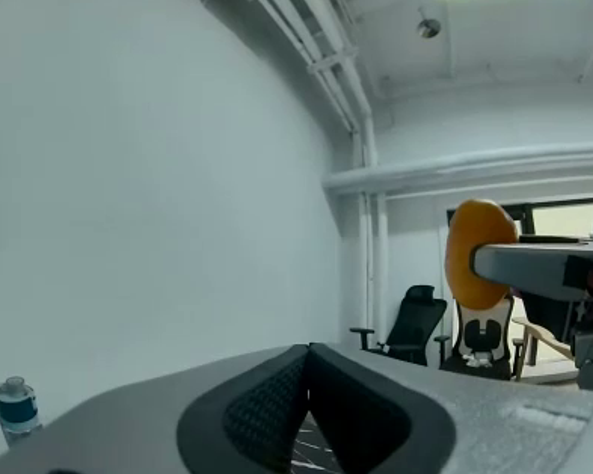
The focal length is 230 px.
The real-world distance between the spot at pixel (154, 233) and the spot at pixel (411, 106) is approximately 265.1 cm.
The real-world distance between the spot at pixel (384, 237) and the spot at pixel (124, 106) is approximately 212.8 cm.
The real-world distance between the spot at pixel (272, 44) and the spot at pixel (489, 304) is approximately 218.0 cm.
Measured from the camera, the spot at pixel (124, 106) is 67.7 cm away.
